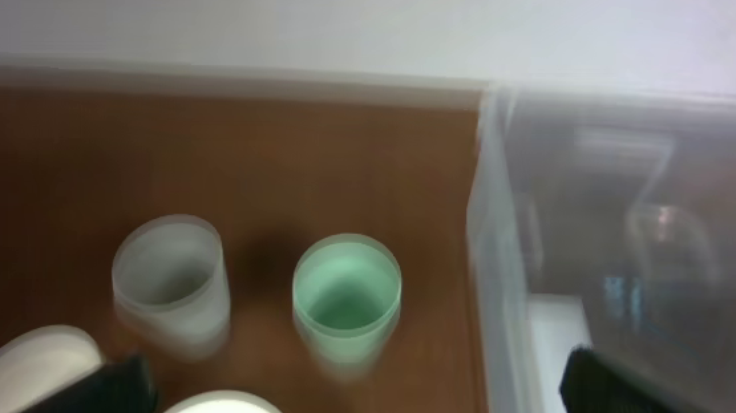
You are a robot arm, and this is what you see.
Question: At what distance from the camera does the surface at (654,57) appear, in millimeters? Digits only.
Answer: 552

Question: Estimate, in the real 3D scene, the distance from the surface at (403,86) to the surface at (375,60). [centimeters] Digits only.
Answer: 5.1

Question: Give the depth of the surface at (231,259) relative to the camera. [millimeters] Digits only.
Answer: 412

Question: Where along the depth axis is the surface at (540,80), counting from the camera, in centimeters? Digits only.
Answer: 58.6

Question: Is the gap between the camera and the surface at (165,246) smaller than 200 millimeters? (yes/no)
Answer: no

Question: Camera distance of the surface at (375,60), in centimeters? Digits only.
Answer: 57.2

